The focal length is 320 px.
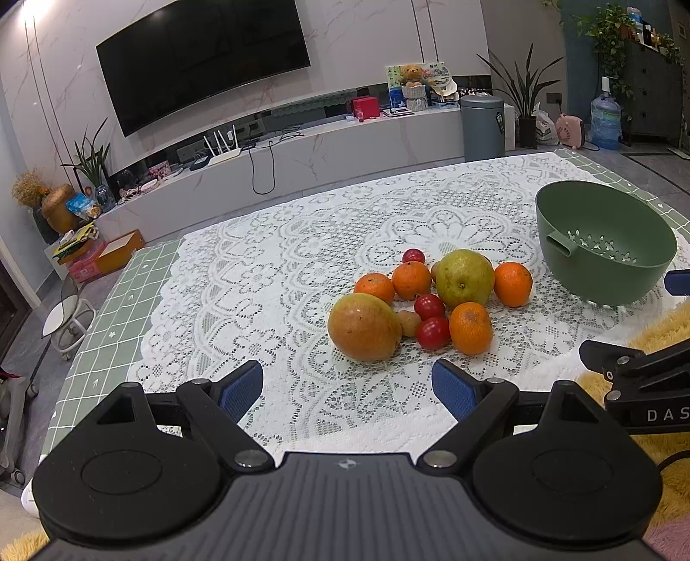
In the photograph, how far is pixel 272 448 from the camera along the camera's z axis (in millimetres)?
250

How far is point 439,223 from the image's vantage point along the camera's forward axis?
0.473 m

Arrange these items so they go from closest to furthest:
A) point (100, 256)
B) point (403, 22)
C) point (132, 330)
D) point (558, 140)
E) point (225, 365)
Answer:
point (225, 365) → point (132, 330) → point (403, 22) → point (100, 256) → point (558, 140)

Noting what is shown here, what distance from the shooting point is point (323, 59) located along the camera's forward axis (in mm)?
1542

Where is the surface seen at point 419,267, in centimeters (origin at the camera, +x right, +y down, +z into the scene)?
(8.0, -2.2, 34.7)

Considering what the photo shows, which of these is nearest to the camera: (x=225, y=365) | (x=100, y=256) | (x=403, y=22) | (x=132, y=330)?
(x=225, y=365)

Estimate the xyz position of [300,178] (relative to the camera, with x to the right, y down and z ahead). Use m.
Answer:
(-0.260, -0.617, 1.736)

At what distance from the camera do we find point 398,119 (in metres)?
1.605

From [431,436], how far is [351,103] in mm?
1926

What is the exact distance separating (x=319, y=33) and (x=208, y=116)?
834mm

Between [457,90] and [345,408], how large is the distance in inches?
82.94

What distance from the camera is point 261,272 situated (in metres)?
0.463

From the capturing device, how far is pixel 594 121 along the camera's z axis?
1.662 m

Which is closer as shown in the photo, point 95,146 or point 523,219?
point 523,219

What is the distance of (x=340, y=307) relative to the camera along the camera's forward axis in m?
0.288

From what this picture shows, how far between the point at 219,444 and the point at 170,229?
206.3cm

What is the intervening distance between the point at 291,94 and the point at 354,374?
186.6cm

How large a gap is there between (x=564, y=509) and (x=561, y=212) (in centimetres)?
43.7

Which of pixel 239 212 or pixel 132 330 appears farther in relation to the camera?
pixel 239 212

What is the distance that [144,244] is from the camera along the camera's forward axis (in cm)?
176.3

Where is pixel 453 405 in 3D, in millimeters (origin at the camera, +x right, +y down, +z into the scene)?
(42, 46, 117)

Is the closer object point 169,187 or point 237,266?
point 237,266

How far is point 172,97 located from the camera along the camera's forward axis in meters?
1.444
